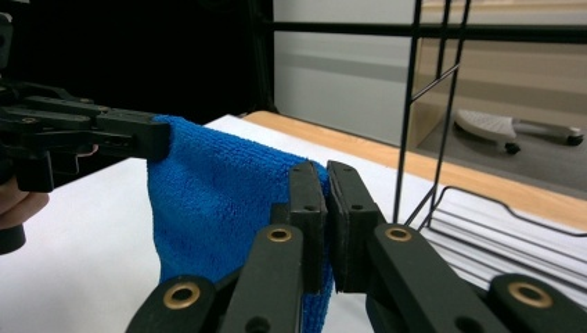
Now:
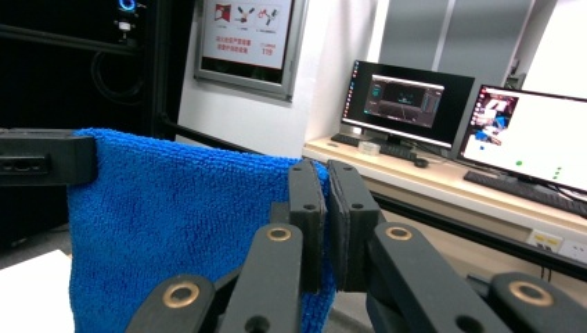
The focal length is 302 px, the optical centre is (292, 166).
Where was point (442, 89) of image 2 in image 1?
out of view
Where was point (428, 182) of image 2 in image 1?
out of view
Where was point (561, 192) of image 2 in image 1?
out of view
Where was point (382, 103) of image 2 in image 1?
out of view
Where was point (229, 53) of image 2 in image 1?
out of view
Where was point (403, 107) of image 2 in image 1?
out of view
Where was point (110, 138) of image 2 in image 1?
moved
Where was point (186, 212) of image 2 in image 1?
moved
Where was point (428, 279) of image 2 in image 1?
on the gripper
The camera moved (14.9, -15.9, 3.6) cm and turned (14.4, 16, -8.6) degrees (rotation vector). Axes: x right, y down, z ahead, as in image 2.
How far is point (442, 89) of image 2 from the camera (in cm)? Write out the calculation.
In image 1: out of view, so can't triangulate
Depth by eye ≈ 148.5 cm
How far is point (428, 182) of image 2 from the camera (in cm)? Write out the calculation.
In image 1: out of view, so can't triangulate
Depth by eye ≈ 120.7 cm
